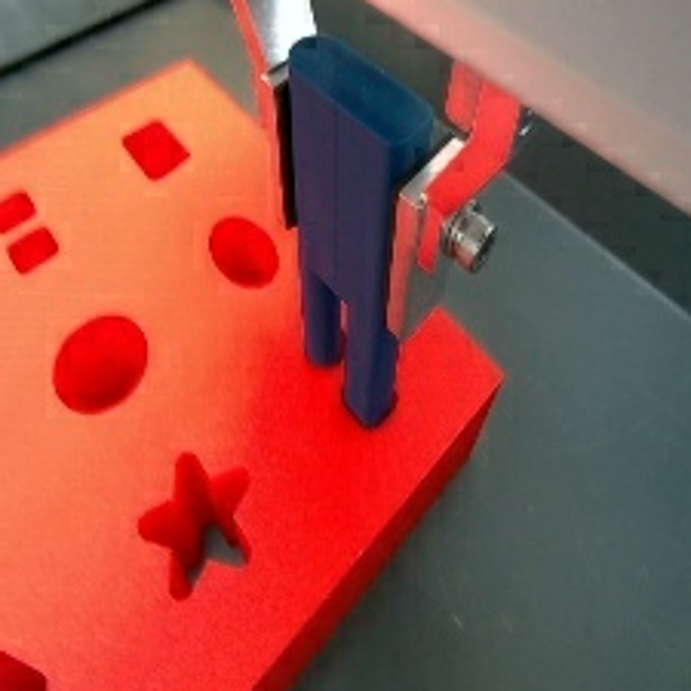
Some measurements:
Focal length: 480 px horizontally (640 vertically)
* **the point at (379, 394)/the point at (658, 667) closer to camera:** point at (379, 394)
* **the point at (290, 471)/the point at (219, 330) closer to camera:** point at (290, 471)
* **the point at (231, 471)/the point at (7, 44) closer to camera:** point at (231, 471)
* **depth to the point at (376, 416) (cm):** 17.2
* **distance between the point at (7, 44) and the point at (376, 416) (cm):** 36.8
